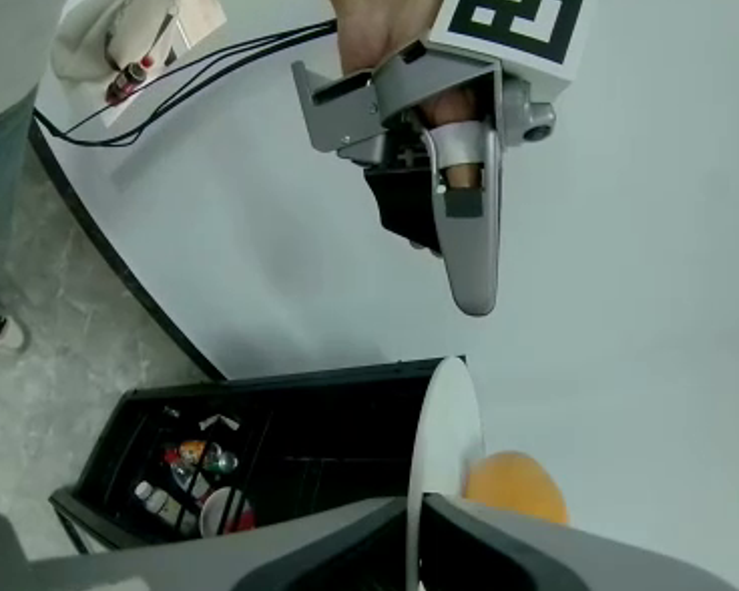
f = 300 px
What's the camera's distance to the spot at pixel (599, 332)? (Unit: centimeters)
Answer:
I'd estimate 65.4 cm.
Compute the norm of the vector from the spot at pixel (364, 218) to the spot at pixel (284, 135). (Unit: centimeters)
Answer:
About 23.3 cm, straight-line.
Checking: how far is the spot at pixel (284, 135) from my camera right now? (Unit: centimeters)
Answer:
Roughly 59.8 cm from the viewpoint.
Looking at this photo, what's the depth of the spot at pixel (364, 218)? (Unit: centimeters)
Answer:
65.9 cm, roughly.
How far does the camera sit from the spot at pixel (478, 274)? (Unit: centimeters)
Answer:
16.7 cm.
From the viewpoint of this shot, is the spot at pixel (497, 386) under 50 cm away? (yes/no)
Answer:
No
